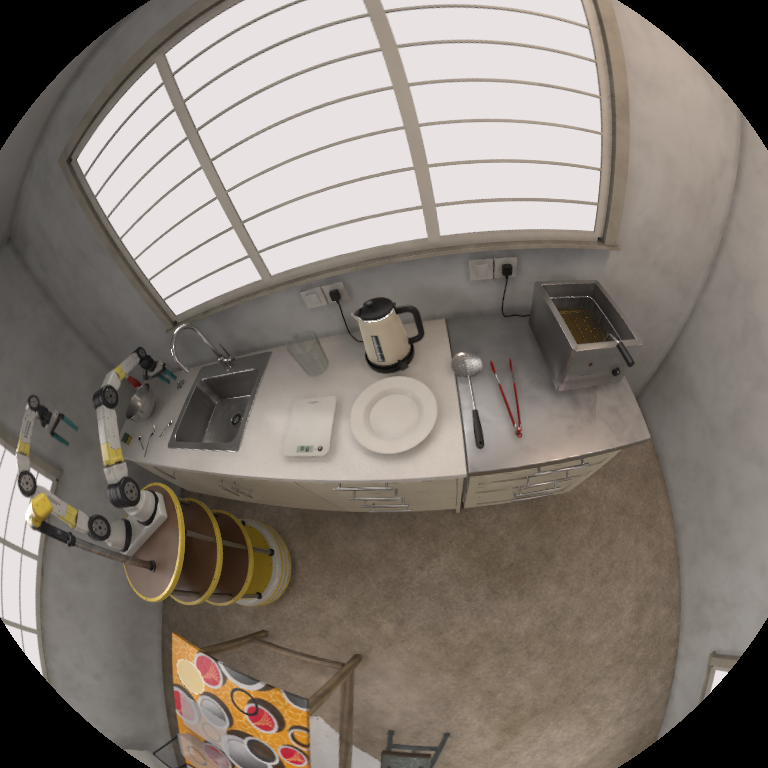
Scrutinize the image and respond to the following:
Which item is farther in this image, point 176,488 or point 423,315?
point 176,488

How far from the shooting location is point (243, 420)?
0.971 m

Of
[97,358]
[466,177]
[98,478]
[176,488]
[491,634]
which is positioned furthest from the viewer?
[176,488]

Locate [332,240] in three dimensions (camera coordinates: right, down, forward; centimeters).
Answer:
(-16.4, -45.7, 77.0)

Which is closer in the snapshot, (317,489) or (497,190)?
(497,190)

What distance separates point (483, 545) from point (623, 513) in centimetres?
93.0

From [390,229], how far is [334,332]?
0.515m

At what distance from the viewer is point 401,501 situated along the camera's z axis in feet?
3.678

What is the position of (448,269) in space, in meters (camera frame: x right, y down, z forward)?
(0.222, -0.394, 0.858)

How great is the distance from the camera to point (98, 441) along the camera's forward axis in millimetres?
1171

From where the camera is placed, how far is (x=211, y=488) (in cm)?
138.1

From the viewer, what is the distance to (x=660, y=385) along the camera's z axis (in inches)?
44.37

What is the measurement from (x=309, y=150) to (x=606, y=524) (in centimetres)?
217.6

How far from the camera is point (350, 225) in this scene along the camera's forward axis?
2.391 ft

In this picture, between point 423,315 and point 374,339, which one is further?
point 423,315

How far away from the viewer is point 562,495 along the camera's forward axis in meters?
1.266

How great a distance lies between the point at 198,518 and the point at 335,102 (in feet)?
5.543

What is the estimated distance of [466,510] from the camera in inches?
54.82

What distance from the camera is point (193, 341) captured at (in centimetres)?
116.5

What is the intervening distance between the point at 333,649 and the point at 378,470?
4.444ft

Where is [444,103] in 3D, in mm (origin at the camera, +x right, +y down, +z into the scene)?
(153, -711, 409)

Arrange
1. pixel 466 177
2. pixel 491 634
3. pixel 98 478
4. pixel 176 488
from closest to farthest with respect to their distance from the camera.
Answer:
pixel 466 177
pixel 491 634
pixel 98 478
pixel 176 488

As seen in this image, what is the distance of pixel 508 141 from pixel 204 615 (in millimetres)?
3025
